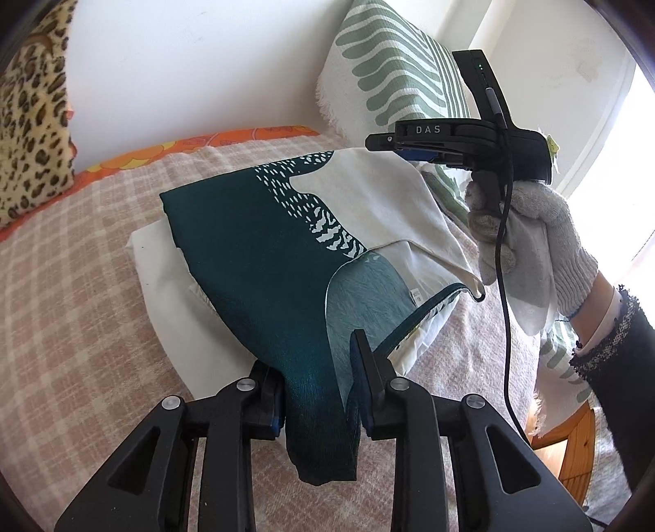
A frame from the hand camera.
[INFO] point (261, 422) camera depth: 6.2cm
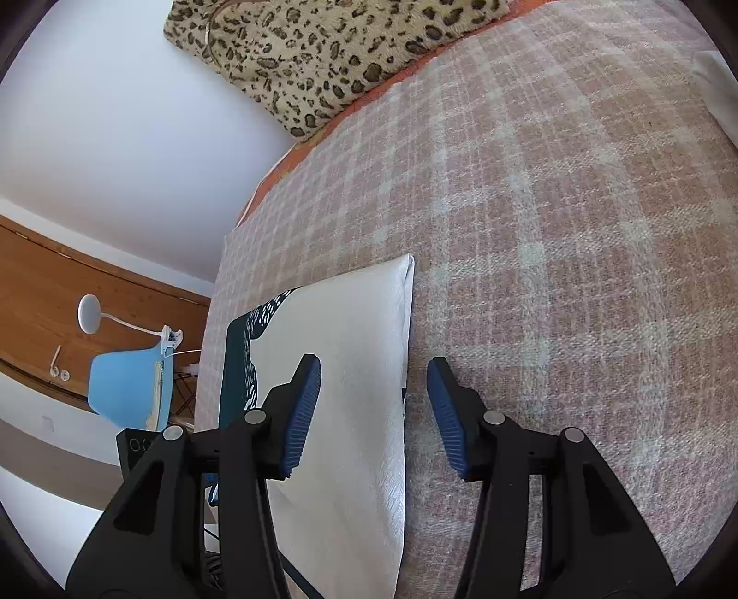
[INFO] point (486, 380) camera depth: 10.1cm
